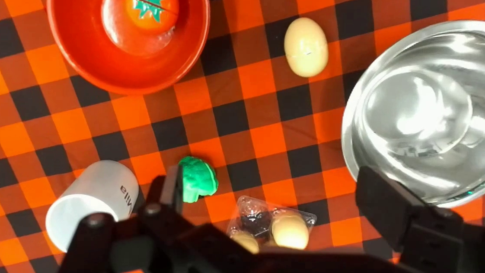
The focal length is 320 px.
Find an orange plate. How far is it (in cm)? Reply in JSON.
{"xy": [138, 70], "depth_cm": 36.6}
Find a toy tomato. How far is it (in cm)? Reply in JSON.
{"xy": [151, 5], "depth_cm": 32.0}
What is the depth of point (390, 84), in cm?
37.3
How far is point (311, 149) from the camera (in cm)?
41.0
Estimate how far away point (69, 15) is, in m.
0.34
